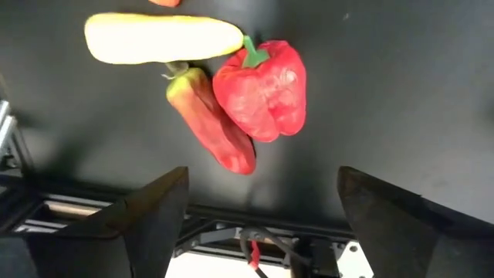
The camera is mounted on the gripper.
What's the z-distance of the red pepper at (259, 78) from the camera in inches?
6.8in
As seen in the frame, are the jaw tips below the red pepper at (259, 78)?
Yes
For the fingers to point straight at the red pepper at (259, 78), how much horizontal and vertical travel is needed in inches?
Left by 0.0in, then up by 1.3in
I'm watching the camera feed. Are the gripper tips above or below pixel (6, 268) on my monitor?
Above
